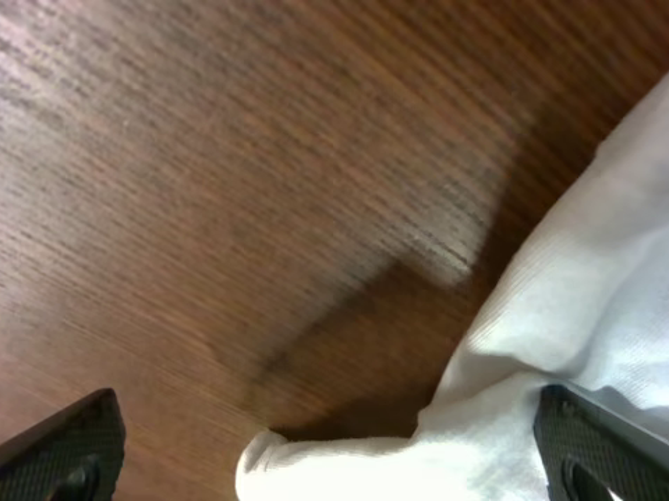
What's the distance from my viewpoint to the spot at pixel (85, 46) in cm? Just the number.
7.0
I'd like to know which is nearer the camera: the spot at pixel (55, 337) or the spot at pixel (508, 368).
spot at pixel (508, 368)
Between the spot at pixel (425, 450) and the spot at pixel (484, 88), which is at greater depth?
spot at pixel (425, 450)
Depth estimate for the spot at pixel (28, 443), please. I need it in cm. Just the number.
6.9
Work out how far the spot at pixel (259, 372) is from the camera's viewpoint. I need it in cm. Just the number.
10.8
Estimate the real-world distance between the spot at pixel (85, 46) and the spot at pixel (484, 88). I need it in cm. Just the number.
6.1
